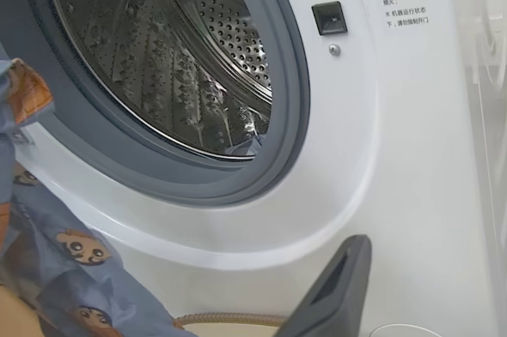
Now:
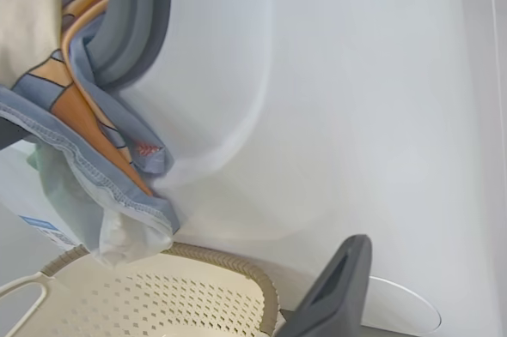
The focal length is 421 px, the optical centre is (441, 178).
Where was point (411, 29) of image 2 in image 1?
[448, 172]
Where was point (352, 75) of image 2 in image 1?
[413, 194]
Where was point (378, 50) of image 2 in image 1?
[429, 181]
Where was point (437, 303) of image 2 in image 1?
out of view
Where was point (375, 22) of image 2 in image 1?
[429, 169]
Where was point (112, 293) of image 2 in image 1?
out of view
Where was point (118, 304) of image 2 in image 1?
out of view
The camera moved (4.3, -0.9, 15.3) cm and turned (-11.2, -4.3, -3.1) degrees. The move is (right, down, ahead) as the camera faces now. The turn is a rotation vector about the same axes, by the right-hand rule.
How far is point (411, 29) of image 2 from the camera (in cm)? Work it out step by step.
Match in image 1: (448, 172)
Lens distortion: small
With the camera's turn undone = (448, 172) rotated by (11.2, 4.3, 3.1) degrees = (483, 89)
Disparity in x = 483 - 411 = 72 px
Pixels from centre = 483 - 441 = 42 px
Depth = (focal length · move right - pixels from centre · move ahead) / disparity = (421 · 4.3 - 42 · 15.3) / 72 = (1810.3 - 642.6) / 72 = 1167.7 / 72 = 16.2 cm
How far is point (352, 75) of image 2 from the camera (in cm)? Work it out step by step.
Match in image 1: (413, 194)
Lens distortion: small
With the camera's turn undone = (413, 194) rotated by (11.2, 4.3, 3.1) degrees = (446, 110)
Disparity in x = 446 - 352 = 94 px
Pixels from centre = 446 - 441 = 5 px
Depth = (focal length · move right - pixels from centre · move ahead) / disparity = (421 · 4.3 - 5 · 15.3) / 94 = (1810.3 - 76.5) / 94 = 1733.8 / 94 = 18.4 cm
